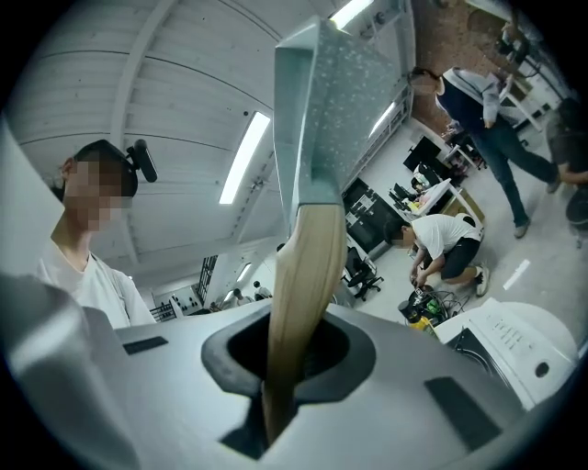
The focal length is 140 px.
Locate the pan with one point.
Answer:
(344,101)

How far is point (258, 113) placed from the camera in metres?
1.083

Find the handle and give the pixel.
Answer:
(307,275)

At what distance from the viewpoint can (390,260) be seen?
308.5 centimetres

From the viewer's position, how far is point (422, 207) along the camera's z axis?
1.361 metres

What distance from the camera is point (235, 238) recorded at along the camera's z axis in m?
3.051

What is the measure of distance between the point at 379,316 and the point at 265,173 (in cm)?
282.8

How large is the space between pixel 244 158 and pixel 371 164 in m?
4.599

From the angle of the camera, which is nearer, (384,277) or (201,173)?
(201,173)

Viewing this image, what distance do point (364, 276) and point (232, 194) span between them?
2.752 meters

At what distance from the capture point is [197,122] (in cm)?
105.3

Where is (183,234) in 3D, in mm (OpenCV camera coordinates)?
(-1937, 46, 2043)

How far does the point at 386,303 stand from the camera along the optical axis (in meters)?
1.726

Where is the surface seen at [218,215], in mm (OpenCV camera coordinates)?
(-1381, -302, 2322)

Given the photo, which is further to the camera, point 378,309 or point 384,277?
point 384,277

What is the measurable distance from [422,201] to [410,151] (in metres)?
3.442

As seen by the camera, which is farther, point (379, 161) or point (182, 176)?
point (379, 161)

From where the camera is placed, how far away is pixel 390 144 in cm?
365.8

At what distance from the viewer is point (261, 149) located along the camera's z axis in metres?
1.865
